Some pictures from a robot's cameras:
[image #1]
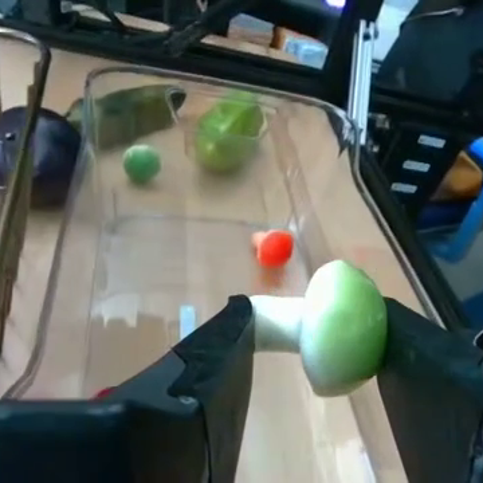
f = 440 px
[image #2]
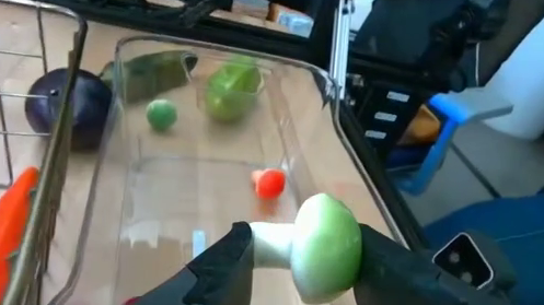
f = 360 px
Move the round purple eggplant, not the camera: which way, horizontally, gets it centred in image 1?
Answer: right
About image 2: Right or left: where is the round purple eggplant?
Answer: left
